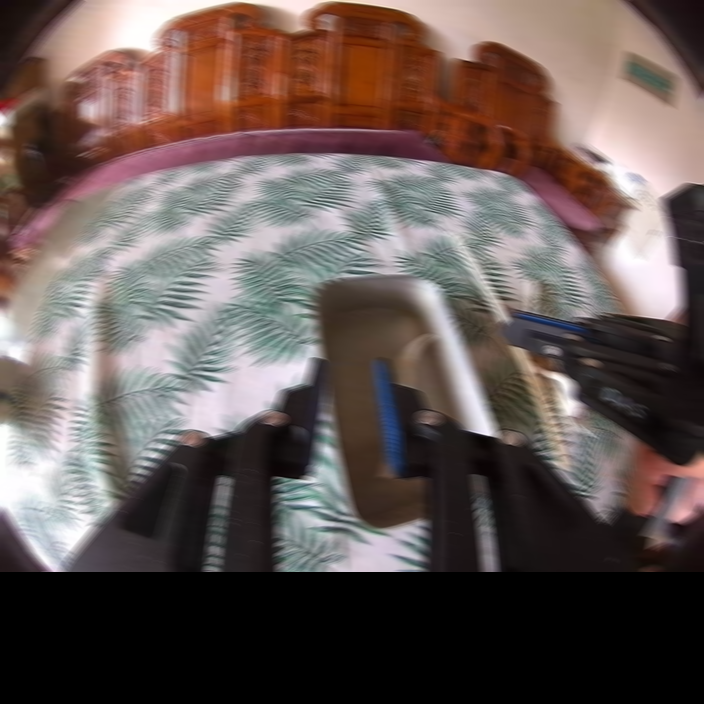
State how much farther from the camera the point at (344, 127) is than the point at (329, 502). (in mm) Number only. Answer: 858
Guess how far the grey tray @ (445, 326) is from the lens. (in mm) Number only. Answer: 243
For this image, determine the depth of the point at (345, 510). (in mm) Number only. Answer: 169
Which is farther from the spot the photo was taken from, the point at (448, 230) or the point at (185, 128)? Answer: point at (185, 128)
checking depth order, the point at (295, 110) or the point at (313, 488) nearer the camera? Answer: point at (313, 488)
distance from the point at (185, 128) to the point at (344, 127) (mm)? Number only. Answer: 745
